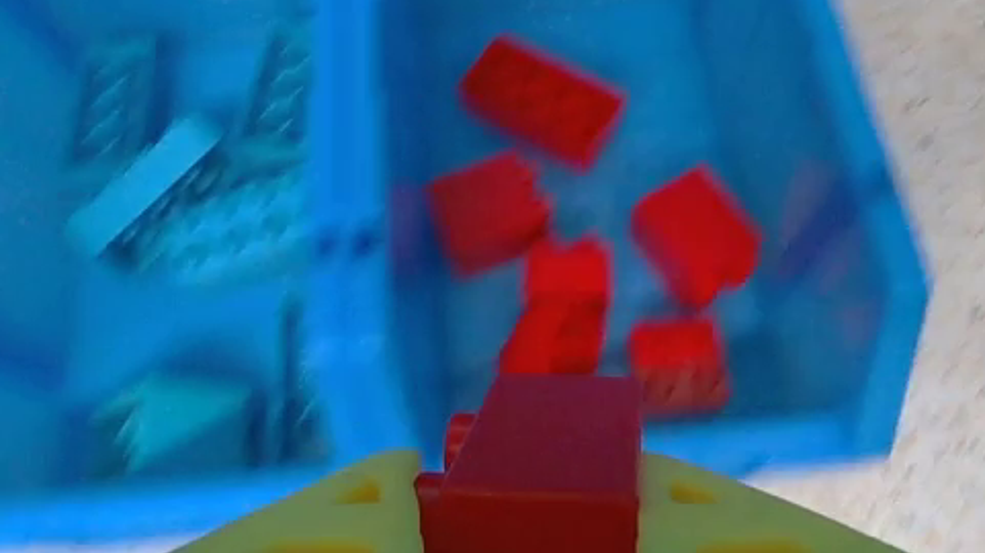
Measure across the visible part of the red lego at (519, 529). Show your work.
Real size ≈ 1.9 cm
Edge pixels: (424, 529), (635, 529)
Apparent size = 635 - 424 = 211 px
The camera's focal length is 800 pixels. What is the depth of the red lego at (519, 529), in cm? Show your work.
Distance = focal length * real size / apparent size = 800 * 1.9 / 211 = 7.2 cm
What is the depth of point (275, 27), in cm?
36.9
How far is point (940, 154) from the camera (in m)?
0.346
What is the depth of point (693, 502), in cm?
7.7
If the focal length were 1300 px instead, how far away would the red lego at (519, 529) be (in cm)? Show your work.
Distance = focal length * real size / apparent size = 1300 * 1.9 / 211 = 11.7 cm
